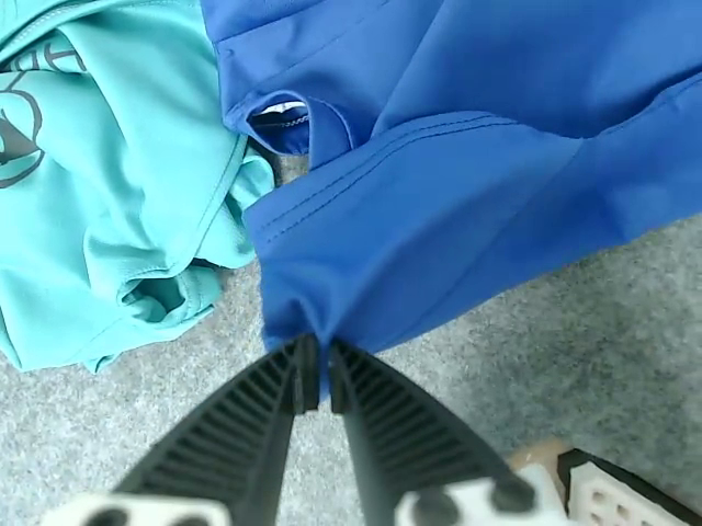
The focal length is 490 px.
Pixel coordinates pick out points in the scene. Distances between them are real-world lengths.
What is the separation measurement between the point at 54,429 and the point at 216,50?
219 mm

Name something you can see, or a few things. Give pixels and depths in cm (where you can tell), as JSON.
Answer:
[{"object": "crumpled teal shirt", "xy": [111, 186], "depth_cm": 20.8}, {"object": "blue shirt", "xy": [461, 197]}]

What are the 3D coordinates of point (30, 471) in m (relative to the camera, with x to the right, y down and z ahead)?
(-0.180, 0.117, 0.279)

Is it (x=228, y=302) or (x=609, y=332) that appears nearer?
(x=609, y=332)

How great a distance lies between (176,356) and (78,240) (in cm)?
7.3

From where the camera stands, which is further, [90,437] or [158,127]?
[90,437]

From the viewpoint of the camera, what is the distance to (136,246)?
8.66 inches

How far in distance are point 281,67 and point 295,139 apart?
3.0 cm

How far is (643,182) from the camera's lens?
182mm

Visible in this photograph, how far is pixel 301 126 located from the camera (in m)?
0.215

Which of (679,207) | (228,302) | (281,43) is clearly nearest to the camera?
(679,207)

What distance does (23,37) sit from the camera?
0.210m

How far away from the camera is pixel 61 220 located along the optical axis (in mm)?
224

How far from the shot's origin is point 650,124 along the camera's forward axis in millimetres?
177

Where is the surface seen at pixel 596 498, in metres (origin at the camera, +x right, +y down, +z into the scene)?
(0.100, 0.094, 0.201)

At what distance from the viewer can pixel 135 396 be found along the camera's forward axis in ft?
0.855

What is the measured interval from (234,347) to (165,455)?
16.2 centimetres

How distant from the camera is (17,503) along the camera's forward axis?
28.3cm
